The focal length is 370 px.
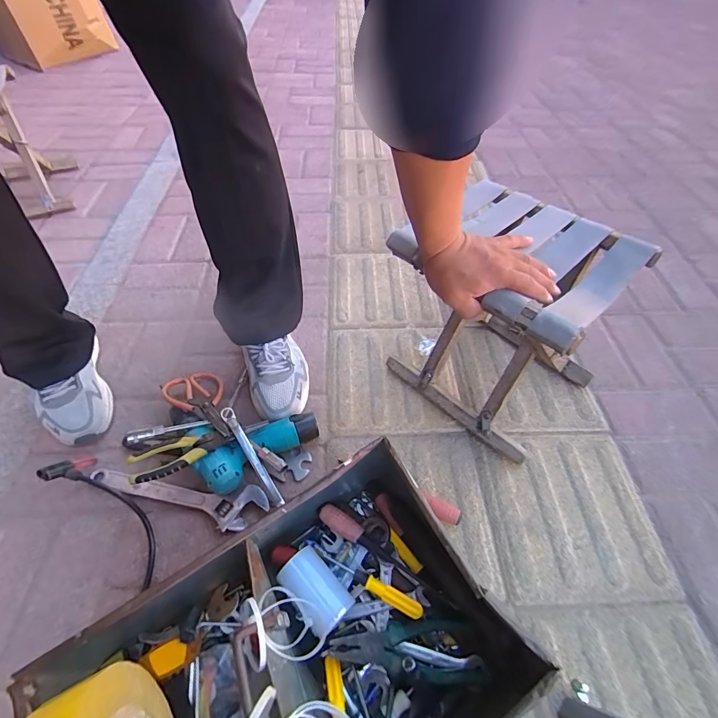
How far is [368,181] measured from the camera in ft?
3.844

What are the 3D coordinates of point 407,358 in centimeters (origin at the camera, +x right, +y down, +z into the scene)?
(9.6, -0.2, 74.2)

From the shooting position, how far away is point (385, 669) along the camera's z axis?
1.388ft

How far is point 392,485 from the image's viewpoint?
0.552 meters

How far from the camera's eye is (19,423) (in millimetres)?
665

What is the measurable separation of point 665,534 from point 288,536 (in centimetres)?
53.3

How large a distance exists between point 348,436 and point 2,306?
1.706 feet

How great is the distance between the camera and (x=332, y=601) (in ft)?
1.407

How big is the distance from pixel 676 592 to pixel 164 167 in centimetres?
159.8

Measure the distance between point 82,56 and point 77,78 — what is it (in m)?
0.227

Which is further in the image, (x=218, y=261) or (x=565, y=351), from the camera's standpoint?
(x=218, y=261)

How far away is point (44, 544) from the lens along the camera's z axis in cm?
53.9

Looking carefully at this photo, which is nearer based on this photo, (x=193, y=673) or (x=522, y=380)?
(x=193, y=673)

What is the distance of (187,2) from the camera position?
0.365 m

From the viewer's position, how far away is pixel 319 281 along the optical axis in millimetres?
883

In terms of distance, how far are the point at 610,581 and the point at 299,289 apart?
0.643m

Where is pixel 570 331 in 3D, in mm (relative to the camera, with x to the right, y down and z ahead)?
(230, -30, 406)

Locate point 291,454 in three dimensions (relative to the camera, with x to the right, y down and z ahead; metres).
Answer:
(-0.112, 0.159, 0.621)

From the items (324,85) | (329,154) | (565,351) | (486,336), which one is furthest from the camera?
(324,85)

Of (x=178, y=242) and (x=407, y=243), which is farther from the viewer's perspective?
(x=178, y=242)

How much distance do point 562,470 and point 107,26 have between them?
2.559 metres

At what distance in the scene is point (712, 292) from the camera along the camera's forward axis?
0.783 m

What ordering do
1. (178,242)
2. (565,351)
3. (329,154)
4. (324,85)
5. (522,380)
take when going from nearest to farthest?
(565,351) → (522,380) → (178,242) → (329,154) → (324,85)
